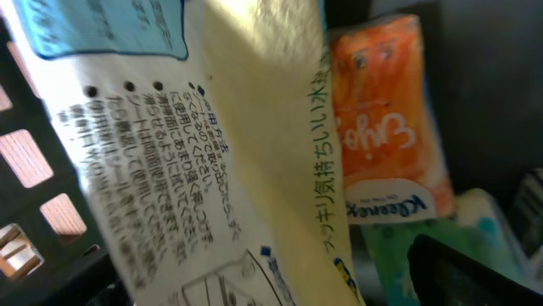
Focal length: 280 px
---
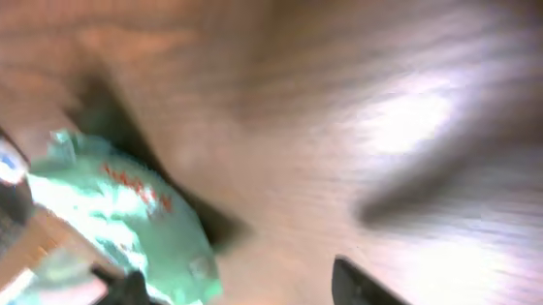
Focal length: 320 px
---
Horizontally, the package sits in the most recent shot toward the left.
